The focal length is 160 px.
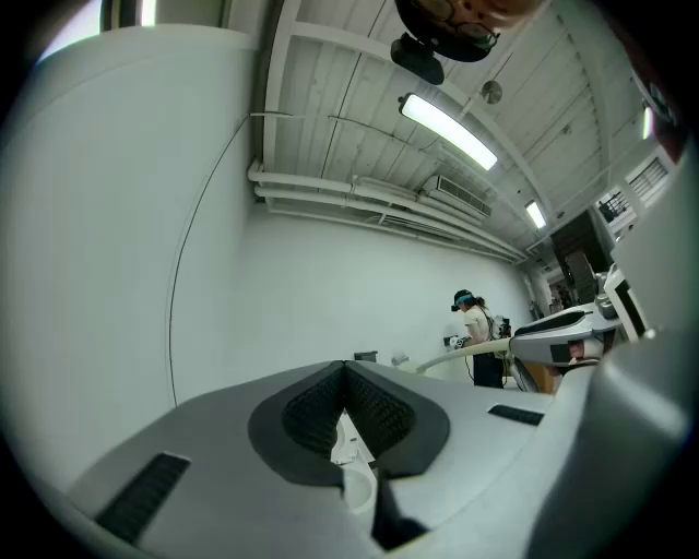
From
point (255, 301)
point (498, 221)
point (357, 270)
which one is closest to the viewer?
point (255, 301)

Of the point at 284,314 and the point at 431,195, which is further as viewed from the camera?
the point at 431,195

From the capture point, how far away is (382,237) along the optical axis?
2.081m

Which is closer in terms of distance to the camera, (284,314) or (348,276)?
(284,314)

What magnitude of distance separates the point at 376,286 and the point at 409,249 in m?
0.850

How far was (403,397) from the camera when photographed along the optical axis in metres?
0.061

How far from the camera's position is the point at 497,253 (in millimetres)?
3131

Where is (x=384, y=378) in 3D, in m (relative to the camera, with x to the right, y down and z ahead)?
(0.020, 0.054, 0.081)

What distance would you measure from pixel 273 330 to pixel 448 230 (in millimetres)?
2605

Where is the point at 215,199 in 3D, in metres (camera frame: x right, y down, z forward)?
(-0.778, -0.470, 0.753)

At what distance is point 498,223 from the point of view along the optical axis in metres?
2.511

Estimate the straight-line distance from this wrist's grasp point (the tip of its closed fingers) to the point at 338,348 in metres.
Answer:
1.315

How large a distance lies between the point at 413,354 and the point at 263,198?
2.416 m

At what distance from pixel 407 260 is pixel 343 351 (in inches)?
54.57

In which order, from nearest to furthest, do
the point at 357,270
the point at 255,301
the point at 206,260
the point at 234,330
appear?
the point at 206,260, the point at 234,330, the point at 255,301, the point at 357,270

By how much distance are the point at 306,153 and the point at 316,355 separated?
6.333ft

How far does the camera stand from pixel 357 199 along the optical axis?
170.7 centimetres

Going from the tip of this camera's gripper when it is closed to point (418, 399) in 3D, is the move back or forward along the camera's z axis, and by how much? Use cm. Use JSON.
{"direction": "back", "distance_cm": 5.1}

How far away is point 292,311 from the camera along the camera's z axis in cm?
132.1

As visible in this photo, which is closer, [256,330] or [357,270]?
[256,330]

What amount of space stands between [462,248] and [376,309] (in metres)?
2.243

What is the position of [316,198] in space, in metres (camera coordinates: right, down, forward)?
(-0.326, -0.815, 1.533)

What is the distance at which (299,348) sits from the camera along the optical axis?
3.987 ft

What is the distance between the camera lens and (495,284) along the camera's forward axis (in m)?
2.711

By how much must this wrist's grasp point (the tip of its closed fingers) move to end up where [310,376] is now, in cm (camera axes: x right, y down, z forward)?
(-3.0, 0.1, -2.6)

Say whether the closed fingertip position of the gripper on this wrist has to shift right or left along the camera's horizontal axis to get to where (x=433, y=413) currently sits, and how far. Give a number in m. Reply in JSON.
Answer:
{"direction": "right", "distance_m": 0.024}

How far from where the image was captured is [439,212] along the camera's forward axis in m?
1.908
